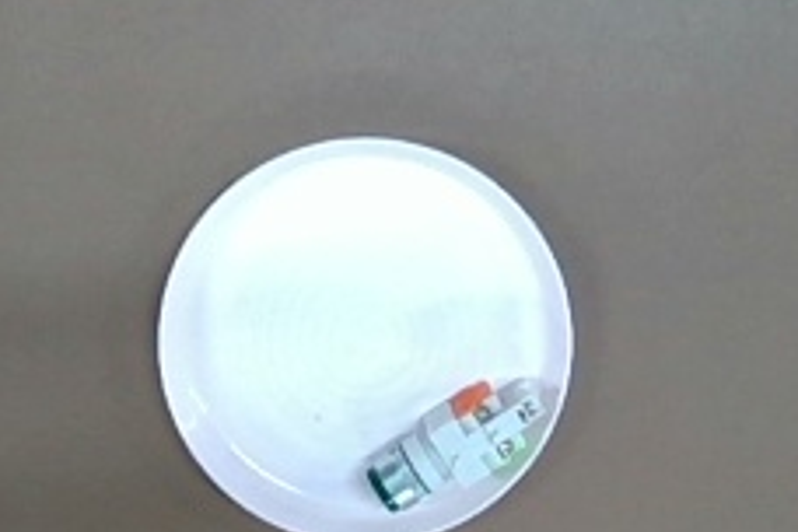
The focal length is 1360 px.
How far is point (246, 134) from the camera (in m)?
0.61
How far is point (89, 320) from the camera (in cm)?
62.3
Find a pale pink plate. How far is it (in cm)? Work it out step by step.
Position in the image: (330, 327)
Endpoints: (159, 343), (572, 343)
Size in pixels = 572 − 159 = 413 px
Actual size ≈ 18.6 cm
Distance = focal length × actual size ÷ size in pixels = 1360 × 18.6 ÷ 413 = 61.2 cm
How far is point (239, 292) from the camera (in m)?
0.61
